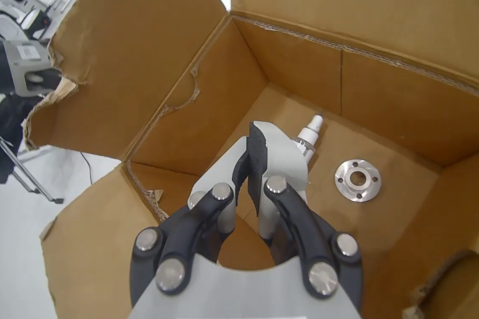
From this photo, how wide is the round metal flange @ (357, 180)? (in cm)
Looks like 5.9 cm.
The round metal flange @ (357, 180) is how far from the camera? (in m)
Looks like 0.271 m.
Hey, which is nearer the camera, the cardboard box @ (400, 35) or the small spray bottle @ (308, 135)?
It looks like the cardboard box is nearer.
